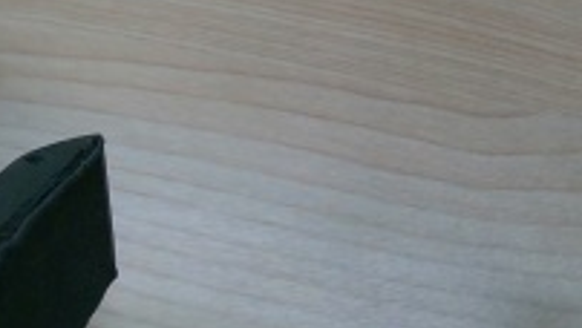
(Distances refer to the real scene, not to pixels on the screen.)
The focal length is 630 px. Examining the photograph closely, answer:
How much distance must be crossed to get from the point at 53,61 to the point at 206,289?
7.8 centimetres

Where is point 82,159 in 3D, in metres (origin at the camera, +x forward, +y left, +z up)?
(0.088, 0.029, 0.001)

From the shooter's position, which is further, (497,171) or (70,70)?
(70,70)

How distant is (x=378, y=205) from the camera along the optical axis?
14.1 centimetres

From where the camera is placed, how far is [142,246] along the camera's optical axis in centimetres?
14.5

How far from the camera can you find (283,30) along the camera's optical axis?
0.543ft

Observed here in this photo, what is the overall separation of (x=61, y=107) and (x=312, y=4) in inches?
2.80

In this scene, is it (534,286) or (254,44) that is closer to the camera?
(534,286)

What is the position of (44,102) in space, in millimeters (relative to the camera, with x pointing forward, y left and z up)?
(165, 64, 16)

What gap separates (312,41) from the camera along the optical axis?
0.533 ft

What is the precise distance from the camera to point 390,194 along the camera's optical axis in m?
0.142

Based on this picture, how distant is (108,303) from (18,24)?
8.8 cm

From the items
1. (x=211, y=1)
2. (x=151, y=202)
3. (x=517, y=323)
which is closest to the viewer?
(x=517, y=323)

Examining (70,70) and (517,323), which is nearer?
(517,323)

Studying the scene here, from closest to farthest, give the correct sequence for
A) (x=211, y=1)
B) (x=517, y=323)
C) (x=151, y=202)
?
(x=517, y=323) → (x=151, y=202) → (x=211, y=1)

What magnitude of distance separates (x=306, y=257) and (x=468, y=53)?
0.066 meters

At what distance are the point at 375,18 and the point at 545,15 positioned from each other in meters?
0.044

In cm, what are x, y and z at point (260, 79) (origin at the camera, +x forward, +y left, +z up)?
(16.0, 0.8, 2.2)

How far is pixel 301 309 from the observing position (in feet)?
0.440

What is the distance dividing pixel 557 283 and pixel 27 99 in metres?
0.136

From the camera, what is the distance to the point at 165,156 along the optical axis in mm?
154

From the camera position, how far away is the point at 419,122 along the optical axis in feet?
0.488

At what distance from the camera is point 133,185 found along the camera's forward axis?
5.97 inches
